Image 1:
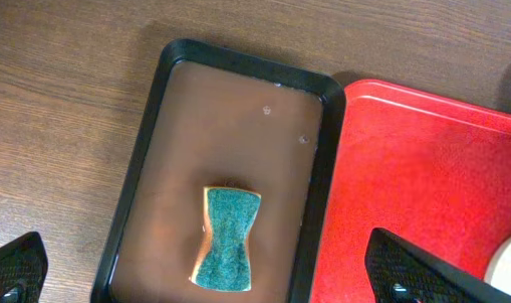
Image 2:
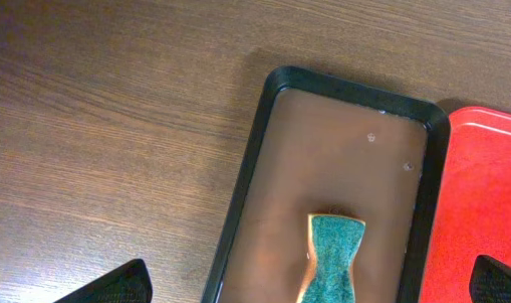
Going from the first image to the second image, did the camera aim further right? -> No
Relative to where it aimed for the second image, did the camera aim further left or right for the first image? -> Right
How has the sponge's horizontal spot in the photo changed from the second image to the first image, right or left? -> Left
